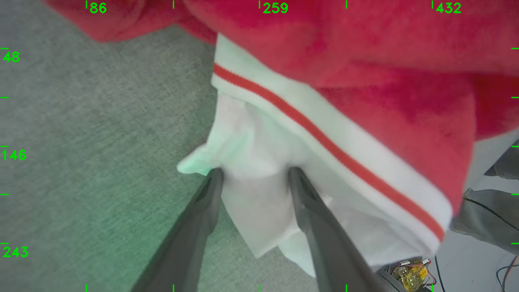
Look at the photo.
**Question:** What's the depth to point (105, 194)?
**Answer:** 3.0in

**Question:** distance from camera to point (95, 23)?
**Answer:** 2.4in

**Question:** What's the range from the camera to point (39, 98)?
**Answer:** 2.5in

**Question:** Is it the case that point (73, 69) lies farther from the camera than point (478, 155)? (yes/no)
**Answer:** no

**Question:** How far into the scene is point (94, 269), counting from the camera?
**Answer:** 3.2in

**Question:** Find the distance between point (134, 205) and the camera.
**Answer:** 3.2in

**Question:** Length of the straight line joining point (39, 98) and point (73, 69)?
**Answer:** 0.6in

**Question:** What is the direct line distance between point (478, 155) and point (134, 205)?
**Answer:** 9.3in

